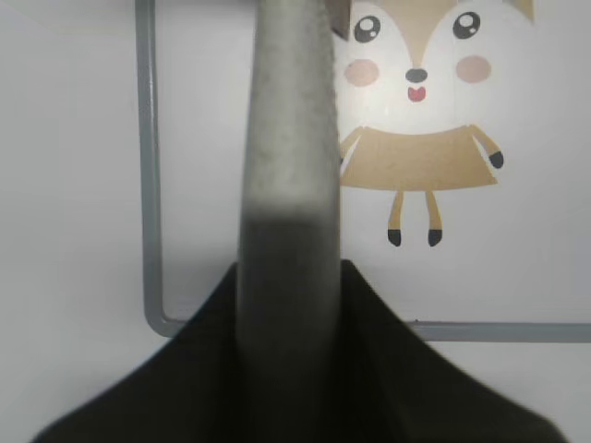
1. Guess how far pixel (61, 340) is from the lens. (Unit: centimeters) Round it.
About 21 cm.
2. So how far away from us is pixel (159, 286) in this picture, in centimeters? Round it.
It's about 20 cm away.
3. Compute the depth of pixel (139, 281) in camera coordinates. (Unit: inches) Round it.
8 in or so.
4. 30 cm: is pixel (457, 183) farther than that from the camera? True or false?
false
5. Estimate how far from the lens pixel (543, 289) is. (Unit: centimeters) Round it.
Approximately 18 cm.
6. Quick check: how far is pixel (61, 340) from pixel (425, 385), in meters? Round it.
Estimated: 0.19 m.
